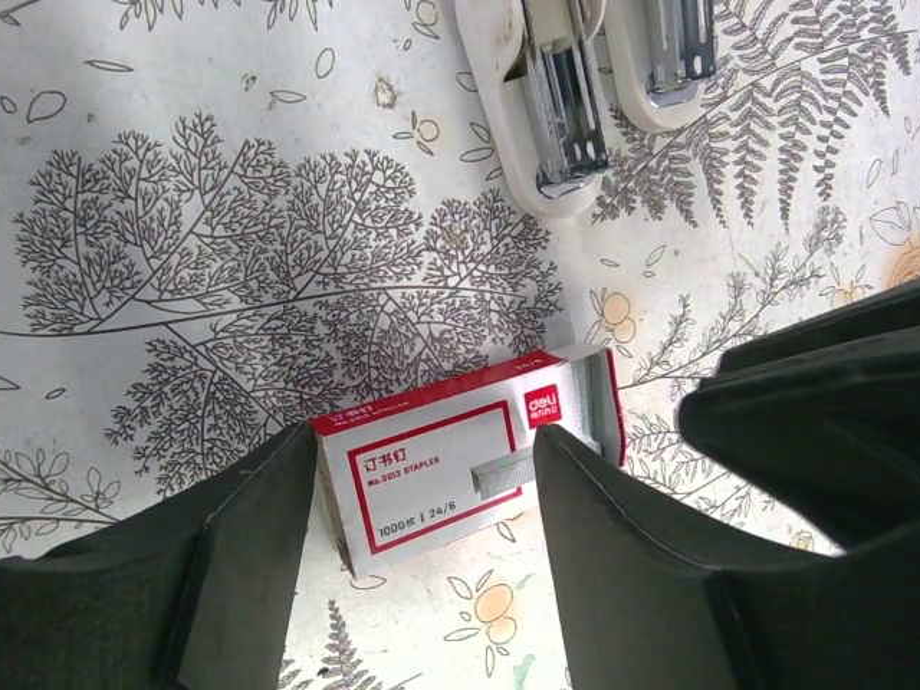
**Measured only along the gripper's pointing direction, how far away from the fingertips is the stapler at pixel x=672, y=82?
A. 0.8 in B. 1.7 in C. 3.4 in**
C.

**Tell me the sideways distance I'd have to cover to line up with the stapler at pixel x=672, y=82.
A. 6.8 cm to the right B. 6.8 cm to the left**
A.

